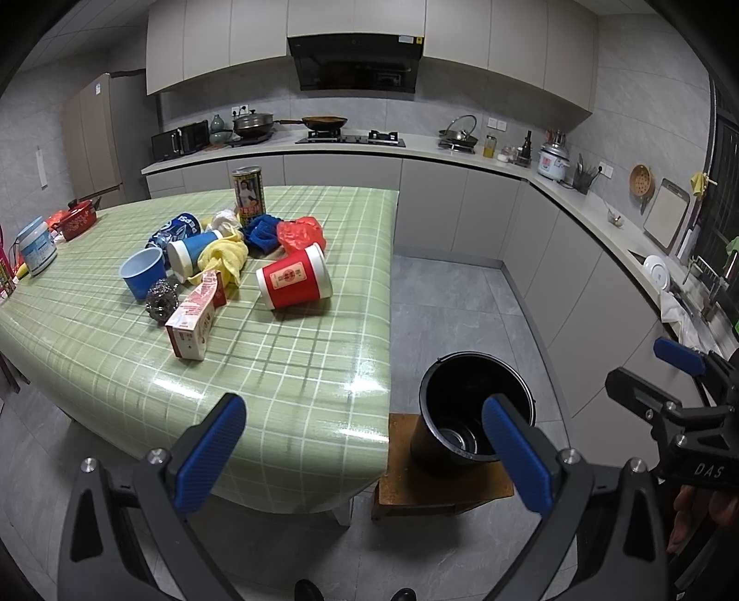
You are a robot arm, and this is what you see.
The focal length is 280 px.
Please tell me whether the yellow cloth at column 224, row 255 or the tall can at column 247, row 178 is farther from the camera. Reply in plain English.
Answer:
The tall can is farther.
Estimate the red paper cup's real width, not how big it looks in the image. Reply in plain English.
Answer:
It measures about 3.1 in.
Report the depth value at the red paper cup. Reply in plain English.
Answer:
The red paper cup sits about 12.3 in away.
